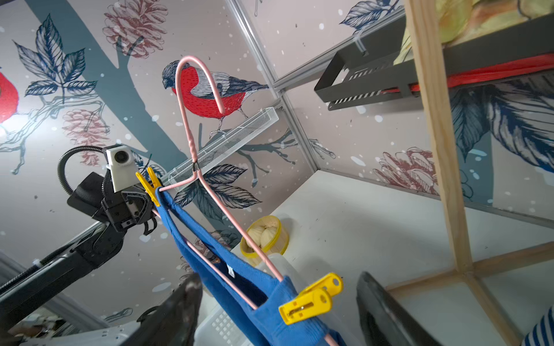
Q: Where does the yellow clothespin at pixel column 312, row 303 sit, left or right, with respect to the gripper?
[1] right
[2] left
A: [1] right
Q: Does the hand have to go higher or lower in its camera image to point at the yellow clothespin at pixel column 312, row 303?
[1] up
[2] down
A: [2] down
